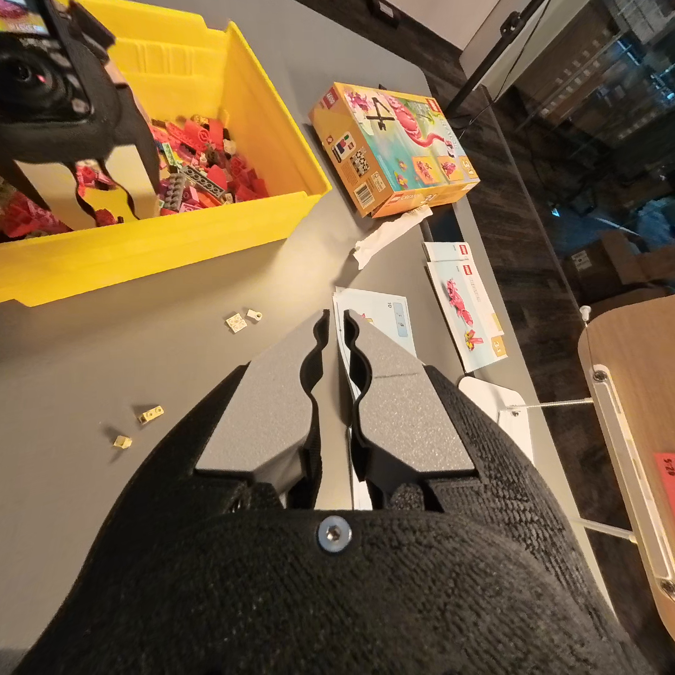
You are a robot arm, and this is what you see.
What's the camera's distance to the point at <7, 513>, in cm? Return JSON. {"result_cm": 20}
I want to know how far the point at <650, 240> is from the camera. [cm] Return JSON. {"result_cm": 405}
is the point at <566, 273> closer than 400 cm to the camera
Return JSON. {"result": true}
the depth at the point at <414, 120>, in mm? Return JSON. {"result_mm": 492}
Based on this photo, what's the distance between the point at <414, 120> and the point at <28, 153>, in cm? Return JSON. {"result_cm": 54}
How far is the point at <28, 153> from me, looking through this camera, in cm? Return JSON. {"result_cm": 12}
